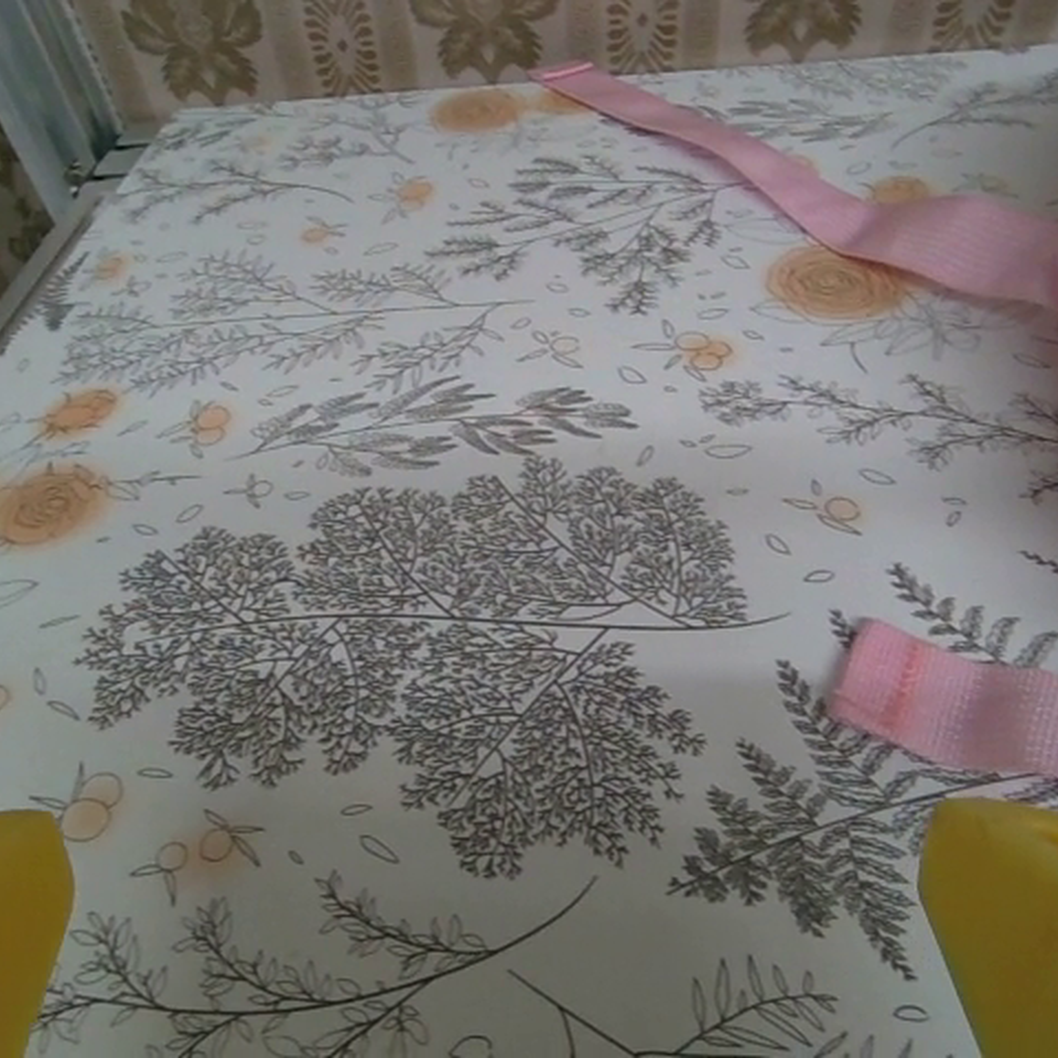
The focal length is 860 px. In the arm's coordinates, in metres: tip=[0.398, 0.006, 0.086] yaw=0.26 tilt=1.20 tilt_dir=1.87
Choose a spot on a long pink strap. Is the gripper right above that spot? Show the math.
Long pink strap: at (801, 199)
Spot straight below the gripper: (538, 1010)
Gap right in the image ≈ 0.102 m
Gap up in the image ≈ 0.241 m
Image right, in the arm's axes = (cos(yaw), sin(yaw)) = (cos(0.26), sin(0.26)) = (0.966, 0.257)
Image up, in the arm's axes = (-sin(yaw), cos(yaw)) = (-0.257, 0.966)
Move = gap right * image right + gap up * image up = 0.102 * (0.966, 0.257) + 0.241 * (-0.257, 0.966) = (0.037, 0.259) m
Goal = tip + move = (0.398, 0.006) + (0.037, 0.259) = (0.435, 0.265) m
Length of the move = sqrt(0.037^2 + 0.259^2) = 0.262 m
Lined up (within 0.02 m)? 0.262 >= 0.02, so no
